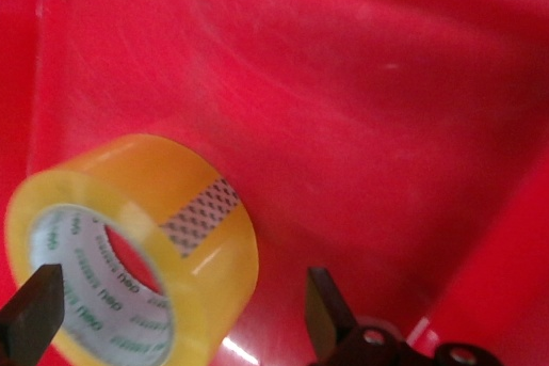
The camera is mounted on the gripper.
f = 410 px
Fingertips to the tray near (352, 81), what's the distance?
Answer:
0.098 metres
